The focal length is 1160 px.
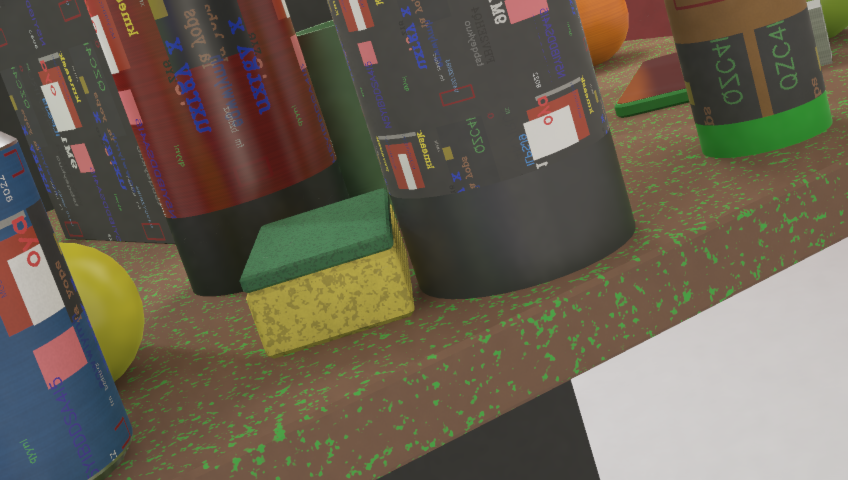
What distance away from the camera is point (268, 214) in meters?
0.528

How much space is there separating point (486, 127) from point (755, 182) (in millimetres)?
122

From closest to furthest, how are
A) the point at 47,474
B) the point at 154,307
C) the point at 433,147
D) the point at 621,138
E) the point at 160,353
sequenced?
1. the point at 47,474
2. the point at 433,147
3. the point at 160,353
4. the point at 154,307
5. the point at 621,138

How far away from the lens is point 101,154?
2.418 ft

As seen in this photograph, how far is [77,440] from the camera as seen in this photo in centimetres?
34.8

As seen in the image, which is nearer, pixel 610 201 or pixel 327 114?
pixel 610 201

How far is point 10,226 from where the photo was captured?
13.29 inches

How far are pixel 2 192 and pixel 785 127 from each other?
0.315 metres

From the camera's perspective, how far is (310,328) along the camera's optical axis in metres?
0.421

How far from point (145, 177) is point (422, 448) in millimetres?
376

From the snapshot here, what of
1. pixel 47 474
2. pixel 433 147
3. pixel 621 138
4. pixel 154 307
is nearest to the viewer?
pixel 47 474

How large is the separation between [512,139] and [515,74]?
2.2 centimetres

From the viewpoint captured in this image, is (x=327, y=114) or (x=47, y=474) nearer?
(x=47, y=474)

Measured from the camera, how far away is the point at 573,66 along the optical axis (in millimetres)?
411

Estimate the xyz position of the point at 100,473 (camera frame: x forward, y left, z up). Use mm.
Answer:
(353, 99, -71)

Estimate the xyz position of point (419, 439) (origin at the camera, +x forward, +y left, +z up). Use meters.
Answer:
(0.375, 0.001, -0.065)

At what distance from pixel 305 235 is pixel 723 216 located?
159mm

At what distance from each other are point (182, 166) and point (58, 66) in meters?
0.256

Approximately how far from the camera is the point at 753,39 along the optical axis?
1.571 feet

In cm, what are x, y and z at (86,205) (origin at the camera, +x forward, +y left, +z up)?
(79.5, 23.2, 2.4)

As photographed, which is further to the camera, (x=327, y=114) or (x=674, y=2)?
(x=327, y=114)

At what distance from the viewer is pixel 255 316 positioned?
0.419 meters

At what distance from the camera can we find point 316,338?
422 mm
